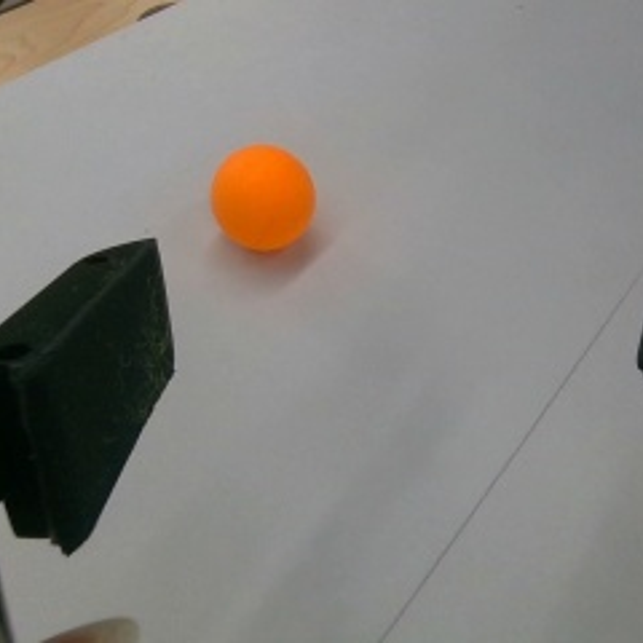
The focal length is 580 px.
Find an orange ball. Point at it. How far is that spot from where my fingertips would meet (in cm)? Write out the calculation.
Where the fingertips would meet: pixel (394, 296), depth ~ 10.8 cm
Orange ball: pixel (261, 183), depth ~ 20.8 cm
Ahead = object depth - fingertip depth = 20.8 - 10.8 = 10.0 cm
Right of the fingertips ~ -4.3 cm
Down from the fingertips ~ -4.5 cm
Straight-line distance = sqrt(ahead**2 + right**2 + down**2) = sqrt(10.0**2 + (-4.3)**2 + (-4.5)**2) = 11.8 cm
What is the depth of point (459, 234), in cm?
24.8
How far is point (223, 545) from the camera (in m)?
0.170
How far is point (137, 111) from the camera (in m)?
0.282
